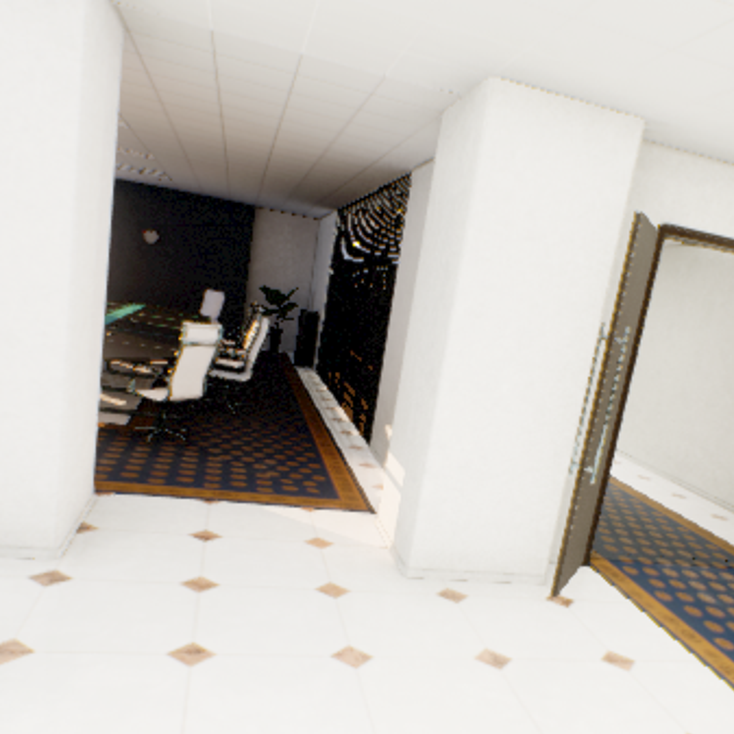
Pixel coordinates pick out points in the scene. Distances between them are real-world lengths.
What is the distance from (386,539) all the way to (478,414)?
49.6 inches

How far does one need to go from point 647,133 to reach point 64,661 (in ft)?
14.4

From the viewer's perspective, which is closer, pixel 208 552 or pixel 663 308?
pixel 208 552

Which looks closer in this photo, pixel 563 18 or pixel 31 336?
pixel 563 18

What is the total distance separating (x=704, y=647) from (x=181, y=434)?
5.24 metres

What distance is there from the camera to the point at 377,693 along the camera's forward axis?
9.85 ft

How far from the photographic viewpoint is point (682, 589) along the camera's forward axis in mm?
4761

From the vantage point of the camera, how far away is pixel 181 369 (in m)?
6.61

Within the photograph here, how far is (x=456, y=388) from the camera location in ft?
14.0

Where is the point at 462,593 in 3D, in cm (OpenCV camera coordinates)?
(61, 144, 422)

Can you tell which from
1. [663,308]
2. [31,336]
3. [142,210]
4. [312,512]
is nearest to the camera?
[31,336]

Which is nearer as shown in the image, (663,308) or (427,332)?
(427,332)

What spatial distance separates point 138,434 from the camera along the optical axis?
699 centimetres

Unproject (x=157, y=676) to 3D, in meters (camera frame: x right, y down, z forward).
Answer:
(-0.89, 1.34, 2.96)

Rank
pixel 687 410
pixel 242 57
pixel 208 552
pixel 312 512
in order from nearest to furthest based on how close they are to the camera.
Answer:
pixel 208 552 → pixel 242 57 → pixel 312 512 → pixel 687 410

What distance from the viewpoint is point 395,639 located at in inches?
139

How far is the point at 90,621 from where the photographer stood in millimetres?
3352

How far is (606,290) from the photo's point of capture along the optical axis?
434 centimetres

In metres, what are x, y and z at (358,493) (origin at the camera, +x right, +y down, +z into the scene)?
(-0.06, 1.14, 6.05)

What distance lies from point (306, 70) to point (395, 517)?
9.67 feet

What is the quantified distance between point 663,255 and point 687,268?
2.14 feet

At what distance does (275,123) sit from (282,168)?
2.79m

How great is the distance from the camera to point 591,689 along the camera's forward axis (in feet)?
10.6
